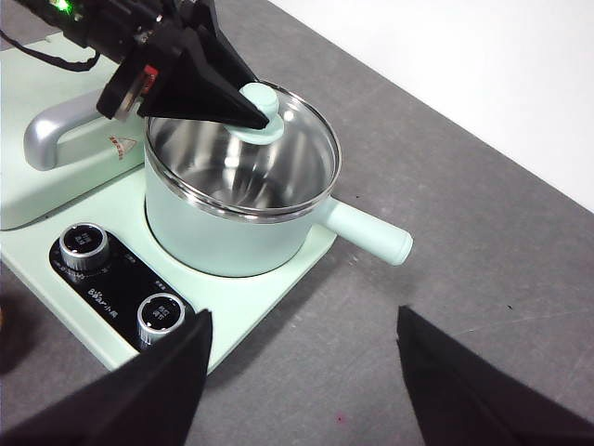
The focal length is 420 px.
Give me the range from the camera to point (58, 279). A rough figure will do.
12 inches

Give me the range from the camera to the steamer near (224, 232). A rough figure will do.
12 inches

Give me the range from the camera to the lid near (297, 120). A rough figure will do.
15 inches

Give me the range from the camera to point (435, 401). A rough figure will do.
4 inches

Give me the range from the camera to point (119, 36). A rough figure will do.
10 inches

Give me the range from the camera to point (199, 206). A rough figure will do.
12 inches

